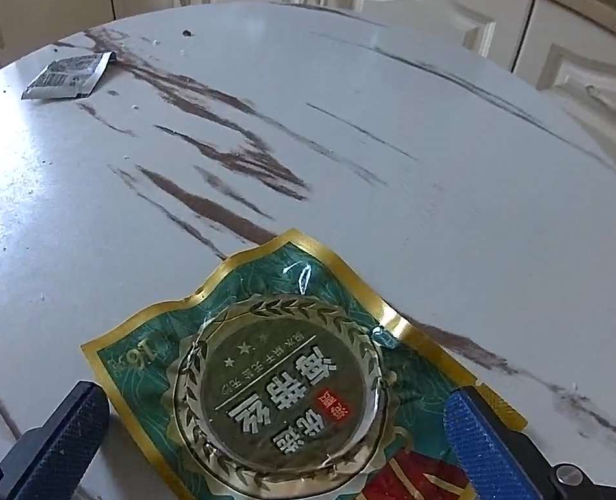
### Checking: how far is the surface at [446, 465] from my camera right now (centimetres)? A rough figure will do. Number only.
10

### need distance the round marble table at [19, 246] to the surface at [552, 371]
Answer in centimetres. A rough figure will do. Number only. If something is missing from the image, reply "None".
22

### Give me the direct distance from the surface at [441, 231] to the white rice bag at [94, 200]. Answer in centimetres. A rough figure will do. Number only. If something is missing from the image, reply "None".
None

